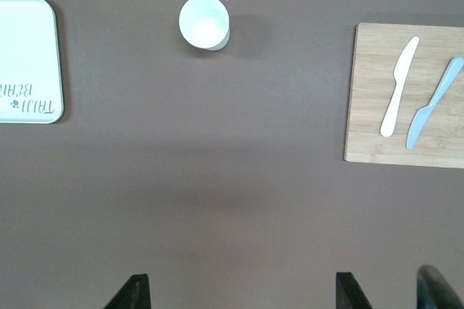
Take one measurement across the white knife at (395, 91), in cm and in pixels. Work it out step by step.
True size ~ 16.8 cm
Endpoints: (383, 136), (411, 39)
Size in pixels = sqrt((411 - 383)**2 + (136 - 39)**2) = 101 px
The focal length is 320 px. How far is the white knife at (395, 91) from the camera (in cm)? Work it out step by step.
Distance from the camera = focal length * true size / size in pixels = 320 * 16.8 / 101 = 53.2 cm
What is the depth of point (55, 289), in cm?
64.9
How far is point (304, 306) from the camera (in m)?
0.634
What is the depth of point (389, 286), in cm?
61.9
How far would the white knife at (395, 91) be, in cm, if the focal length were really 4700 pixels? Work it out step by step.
Distance from the camera = focal length * true size / size in pixels = 4700 * 16.8 / 101 = 781.8 cm
